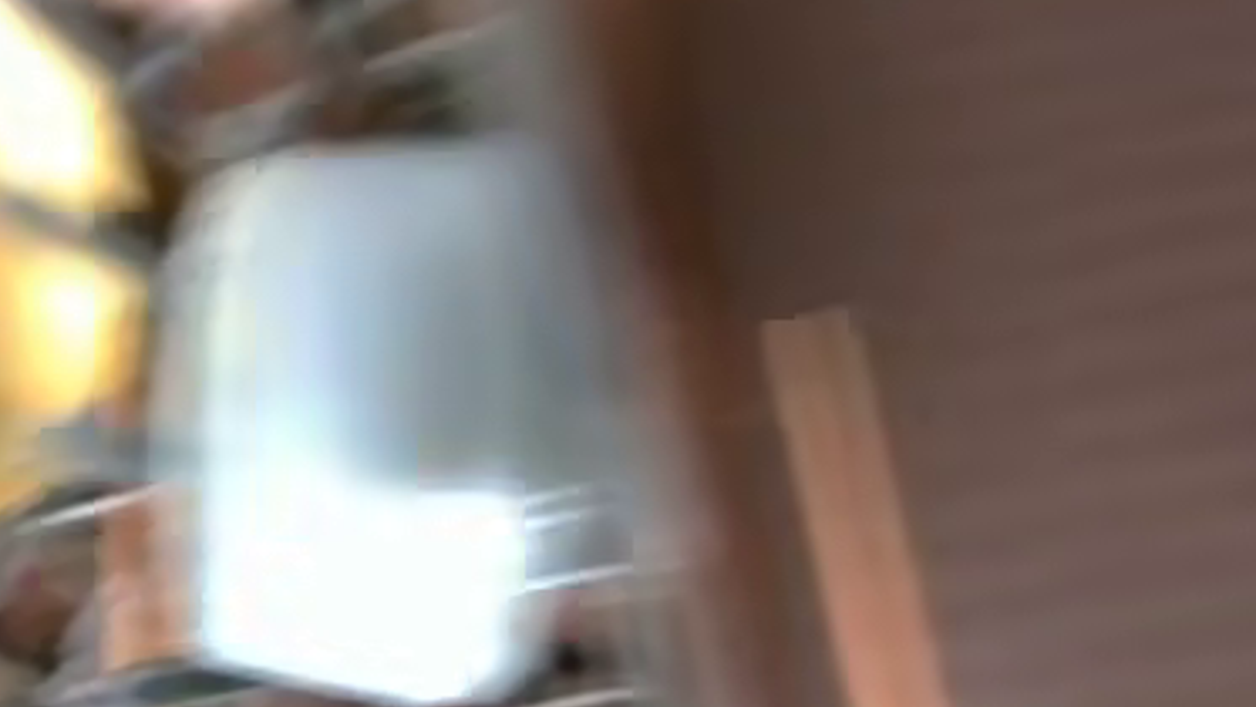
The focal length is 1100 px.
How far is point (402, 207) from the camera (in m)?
0.190
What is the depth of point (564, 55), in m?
0.308
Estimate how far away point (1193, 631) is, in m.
0.289
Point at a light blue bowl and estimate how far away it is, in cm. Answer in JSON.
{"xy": [382, 395], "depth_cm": 17.8}
